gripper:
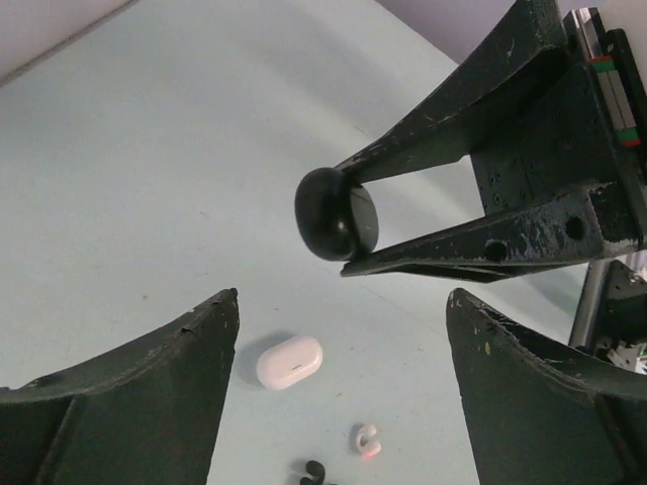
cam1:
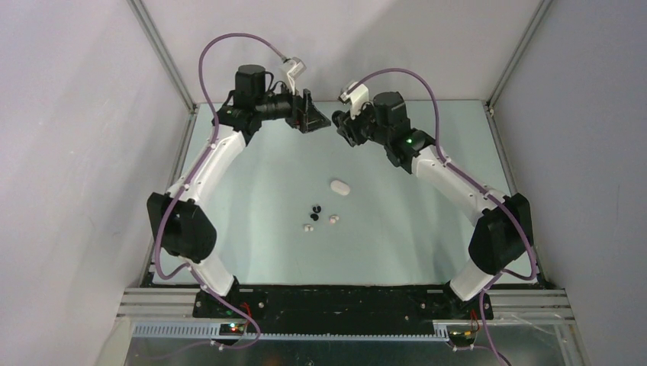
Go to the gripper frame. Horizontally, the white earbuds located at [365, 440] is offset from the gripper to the right.
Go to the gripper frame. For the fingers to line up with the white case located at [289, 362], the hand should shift 5 centimeters to the left.
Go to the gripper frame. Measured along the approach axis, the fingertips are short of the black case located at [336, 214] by 4 centimeters.
